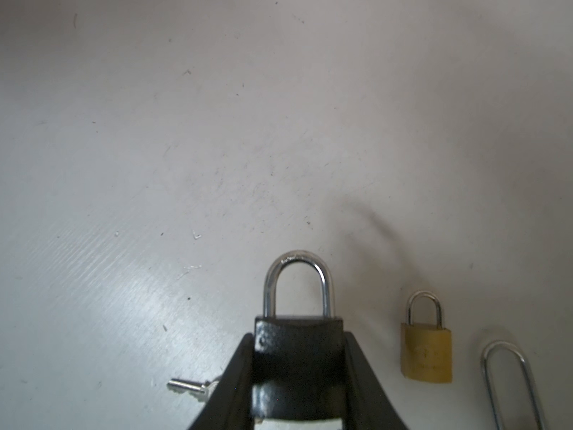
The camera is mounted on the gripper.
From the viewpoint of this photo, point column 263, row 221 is 152 millimeters away.
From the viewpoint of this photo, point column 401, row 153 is 148 millimeters away.
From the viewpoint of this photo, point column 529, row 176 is 138 millimeters away.
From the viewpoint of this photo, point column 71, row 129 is 175 millimeters away.
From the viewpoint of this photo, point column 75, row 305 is 159 millimeters away.
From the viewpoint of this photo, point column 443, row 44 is 154 millimeters away.
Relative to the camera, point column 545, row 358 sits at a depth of 125 millimeters.
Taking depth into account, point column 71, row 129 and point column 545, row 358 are 323 millimeters apart.
